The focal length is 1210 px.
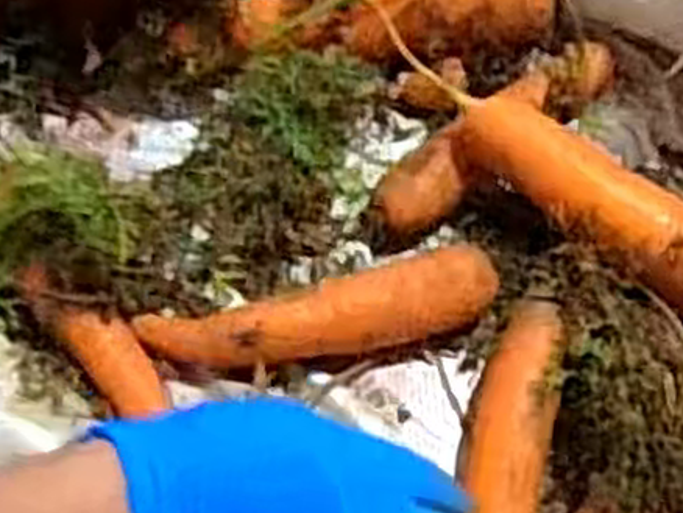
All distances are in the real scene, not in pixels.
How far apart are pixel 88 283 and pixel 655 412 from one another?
0.835 feet

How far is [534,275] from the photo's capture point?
1.856 ft

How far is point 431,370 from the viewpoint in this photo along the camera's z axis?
1.878 ft

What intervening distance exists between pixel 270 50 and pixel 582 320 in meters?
0.205

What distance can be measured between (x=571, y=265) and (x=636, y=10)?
14.3cm

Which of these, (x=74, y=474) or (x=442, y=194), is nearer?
(x=74, y=474)

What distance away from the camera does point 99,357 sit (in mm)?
543

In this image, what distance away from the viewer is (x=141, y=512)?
1.317ft

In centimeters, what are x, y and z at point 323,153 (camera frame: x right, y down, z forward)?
(-0.9, -5.1, 60.6)

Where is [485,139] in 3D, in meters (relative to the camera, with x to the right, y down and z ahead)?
(0.068, -0.055, 0.571)

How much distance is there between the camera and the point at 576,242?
0.558 metres

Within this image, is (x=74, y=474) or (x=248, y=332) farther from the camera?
(x=248, y=332)

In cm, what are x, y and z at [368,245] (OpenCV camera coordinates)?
(1.4, -0.5, 60.4)

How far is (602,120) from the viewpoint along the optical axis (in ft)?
2.102

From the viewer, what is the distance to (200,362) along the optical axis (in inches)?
21.61

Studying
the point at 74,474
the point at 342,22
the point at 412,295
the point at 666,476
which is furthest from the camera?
the point at 342,22

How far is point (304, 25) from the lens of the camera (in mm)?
609

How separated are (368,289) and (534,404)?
0.298 ft

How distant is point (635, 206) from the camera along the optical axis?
0.555m

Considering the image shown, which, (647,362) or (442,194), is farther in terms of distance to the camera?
(442,194)

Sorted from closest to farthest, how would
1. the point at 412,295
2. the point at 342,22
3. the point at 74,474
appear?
the point at 74,474, the point at 412,295, the point at 342,22

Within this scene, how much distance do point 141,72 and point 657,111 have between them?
27.0 centimetres

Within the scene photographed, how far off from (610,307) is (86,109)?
0.281m
